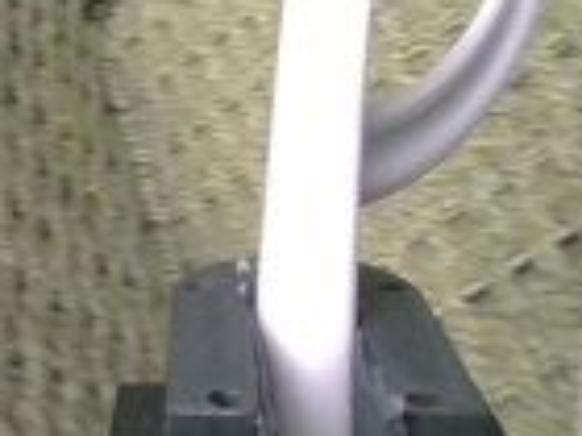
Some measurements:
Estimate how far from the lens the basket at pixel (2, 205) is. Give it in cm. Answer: 20.9 centimeters.
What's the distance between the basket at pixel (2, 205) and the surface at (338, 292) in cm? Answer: 14.1 centimeters.
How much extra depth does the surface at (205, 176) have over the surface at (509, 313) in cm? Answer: 6.5 centimeters.
